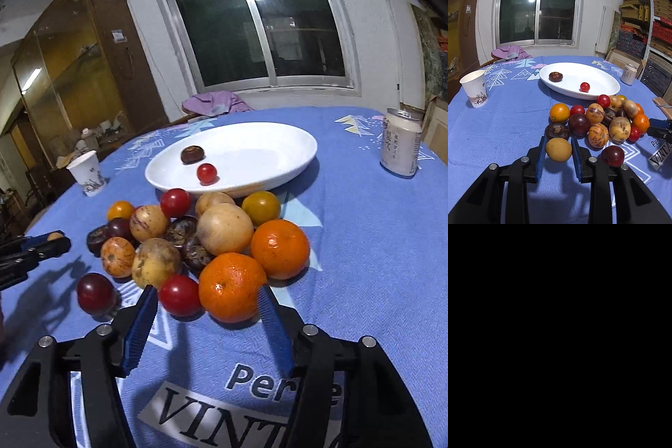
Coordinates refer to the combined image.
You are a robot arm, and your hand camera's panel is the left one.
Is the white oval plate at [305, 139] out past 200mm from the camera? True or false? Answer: true
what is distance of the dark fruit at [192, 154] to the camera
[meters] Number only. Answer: 0.337
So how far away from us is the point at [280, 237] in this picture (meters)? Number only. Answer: 0.144
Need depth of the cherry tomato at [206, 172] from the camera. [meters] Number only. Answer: 0.264
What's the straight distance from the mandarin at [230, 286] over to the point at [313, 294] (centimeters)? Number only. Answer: 6.8
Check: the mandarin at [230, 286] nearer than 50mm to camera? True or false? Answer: false
